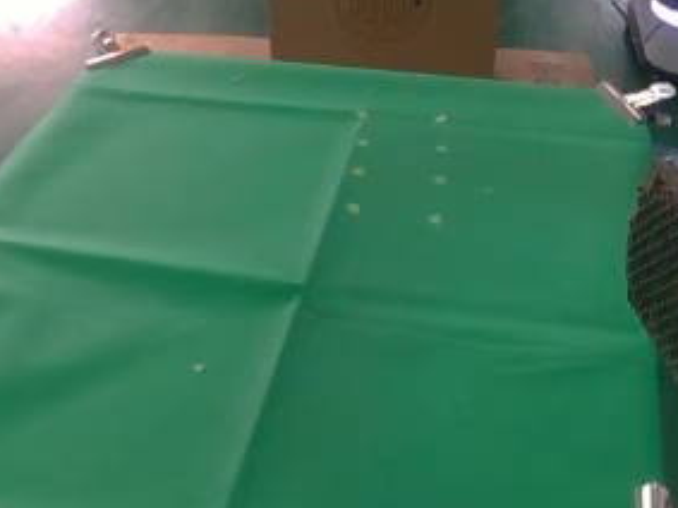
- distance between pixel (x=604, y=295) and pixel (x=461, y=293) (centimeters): 10.9
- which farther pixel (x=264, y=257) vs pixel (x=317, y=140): pixel (x=317, y=140)
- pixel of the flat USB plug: No flat USB plug visible.
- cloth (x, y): (x=288, y=322)
